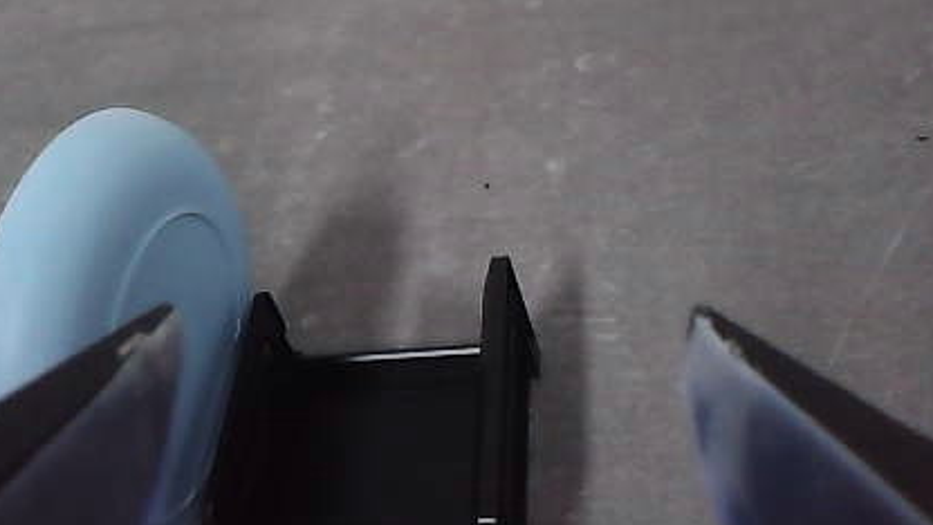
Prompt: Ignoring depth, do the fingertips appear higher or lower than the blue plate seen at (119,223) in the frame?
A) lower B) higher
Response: A) lower

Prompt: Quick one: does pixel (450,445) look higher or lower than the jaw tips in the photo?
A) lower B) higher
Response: A) lower

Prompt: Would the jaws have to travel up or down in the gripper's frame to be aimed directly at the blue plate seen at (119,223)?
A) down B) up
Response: A) down

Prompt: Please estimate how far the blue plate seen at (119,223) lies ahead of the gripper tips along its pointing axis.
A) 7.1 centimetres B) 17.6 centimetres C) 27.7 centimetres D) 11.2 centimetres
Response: B) 17.6 centimetres

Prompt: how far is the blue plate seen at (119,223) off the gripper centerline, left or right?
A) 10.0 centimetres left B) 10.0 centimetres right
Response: A) 10.0 centimetres left

